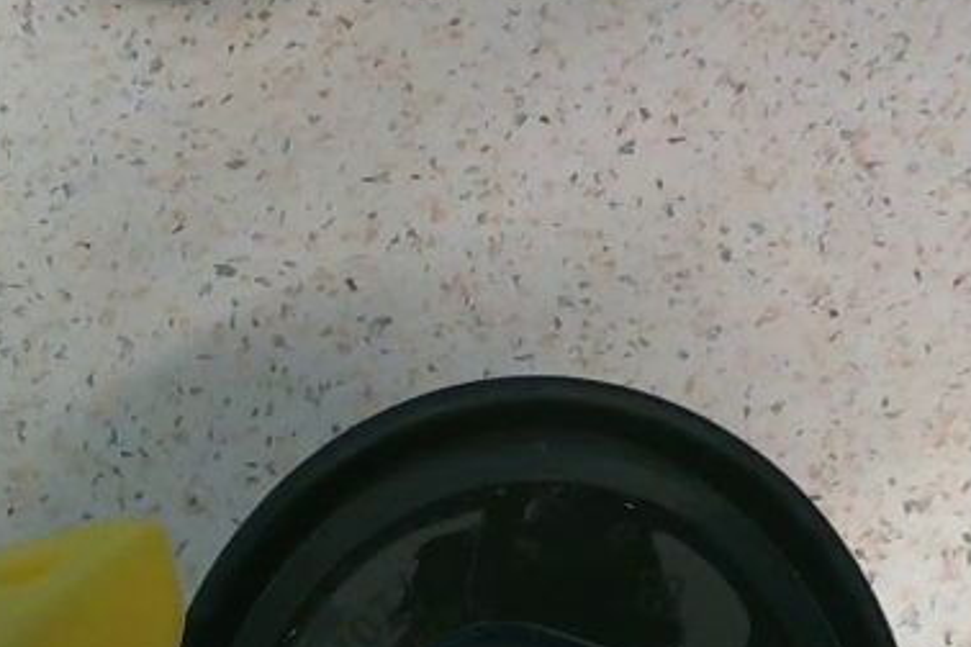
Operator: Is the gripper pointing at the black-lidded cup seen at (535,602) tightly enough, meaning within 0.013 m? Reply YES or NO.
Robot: NO
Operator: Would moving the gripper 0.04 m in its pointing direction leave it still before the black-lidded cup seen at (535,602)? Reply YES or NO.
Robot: NO
